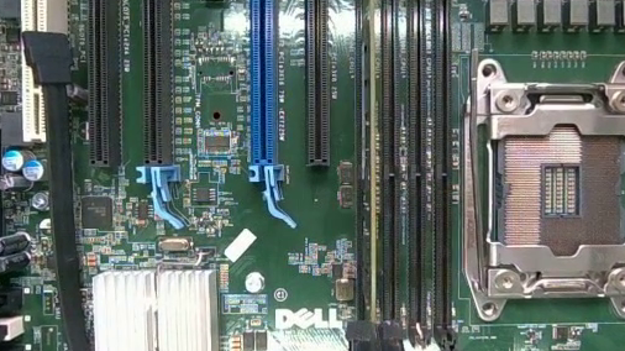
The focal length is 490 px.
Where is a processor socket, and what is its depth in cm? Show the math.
Pixel: (558, 156)
Edge pixels: (557, 84), (561, 297)
Size in pixels = sqrt((561 - 557)**2 + (297 - 84)**2) = 213 px
Physical size ~ 8.3 cm
Distance from the camera = focal length * physical size / size in pixels = 490 * 8.3 / 213 = 19.1 cm
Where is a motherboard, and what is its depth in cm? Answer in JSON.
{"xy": [361, 100], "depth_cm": 18.9}
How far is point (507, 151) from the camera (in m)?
0.189
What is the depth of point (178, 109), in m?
0.190
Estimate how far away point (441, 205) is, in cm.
19.1
